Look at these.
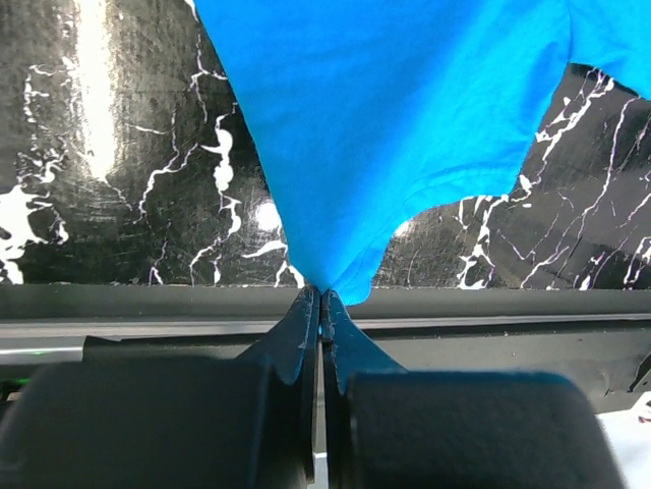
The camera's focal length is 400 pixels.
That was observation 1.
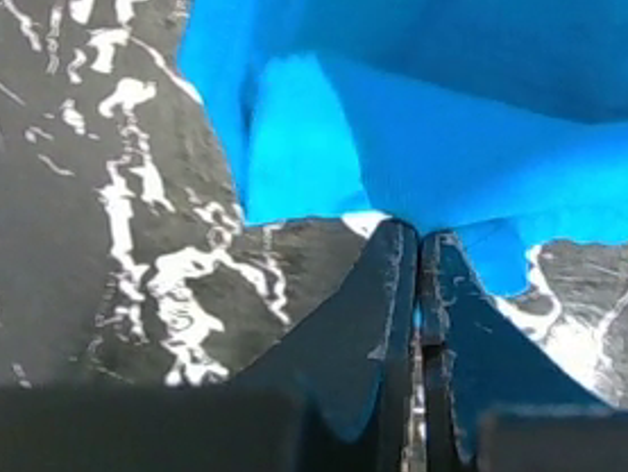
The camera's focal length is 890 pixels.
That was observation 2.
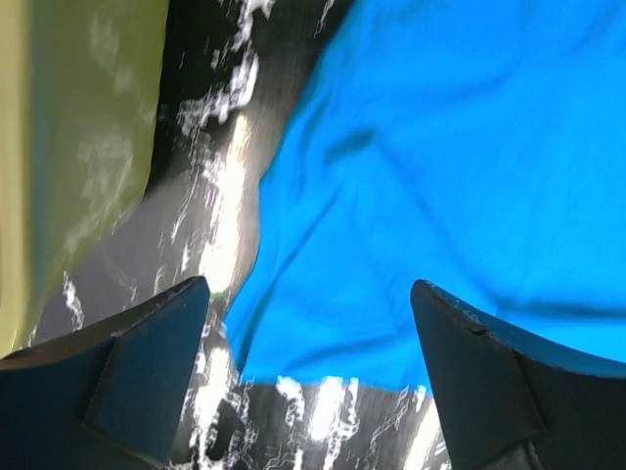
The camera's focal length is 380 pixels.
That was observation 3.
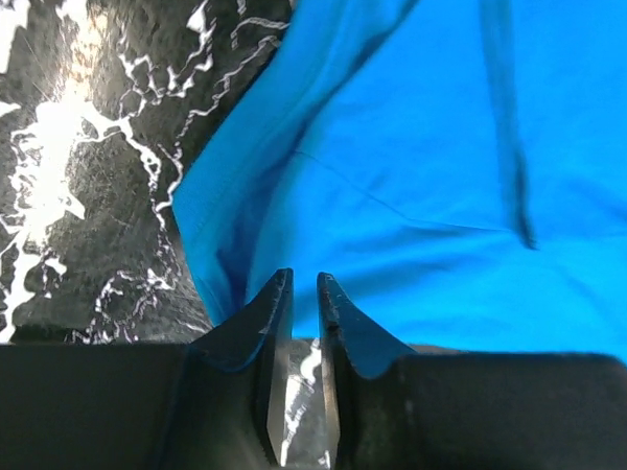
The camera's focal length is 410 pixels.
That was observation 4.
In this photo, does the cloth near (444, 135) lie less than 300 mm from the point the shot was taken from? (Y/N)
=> Y.
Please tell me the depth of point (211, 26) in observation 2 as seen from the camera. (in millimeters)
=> 307
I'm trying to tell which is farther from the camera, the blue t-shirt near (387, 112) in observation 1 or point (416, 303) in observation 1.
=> point (416, 303) in observation 1
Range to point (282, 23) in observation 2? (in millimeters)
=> 297
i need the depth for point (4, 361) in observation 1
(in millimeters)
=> 204
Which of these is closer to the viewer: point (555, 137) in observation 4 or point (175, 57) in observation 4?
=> point (175, 57) in observation 4
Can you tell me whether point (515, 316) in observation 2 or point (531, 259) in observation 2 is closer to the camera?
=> point (515, 316) in observation 2
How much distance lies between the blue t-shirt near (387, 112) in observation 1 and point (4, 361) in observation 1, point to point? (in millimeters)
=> 229
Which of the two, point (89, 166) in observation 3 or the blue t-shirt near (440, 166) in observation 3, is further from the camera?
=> blue t-shirt near (440, 166) in observation 3
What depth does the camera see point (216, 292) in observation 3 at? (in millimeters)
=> 322
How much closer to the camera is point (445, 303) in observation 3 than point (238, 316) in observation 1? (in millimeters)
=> 123
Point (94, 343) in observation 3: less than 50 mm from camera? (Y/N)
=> N.
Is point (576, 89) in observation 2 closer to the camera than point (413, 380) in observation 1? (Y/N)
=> N.
